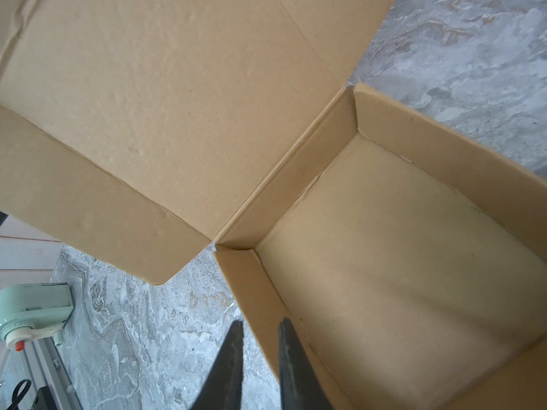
In gripper coordinates, the offset from the fingertips to the box at column 181, row 125 is 5 cm left, 7 cm up and 8 cm forward.
